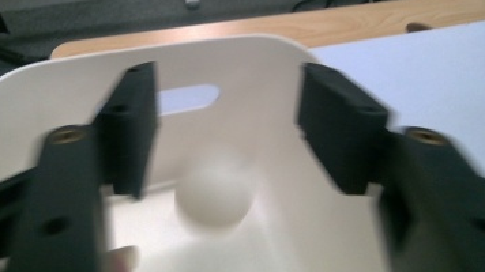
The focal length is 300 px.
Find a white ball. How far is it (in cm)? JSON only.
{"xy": [214, 188], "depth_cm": 25.5}
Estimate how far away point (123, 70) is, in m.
0.17
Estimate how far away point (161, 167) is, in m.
0.25
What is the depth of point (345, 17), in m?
0.48
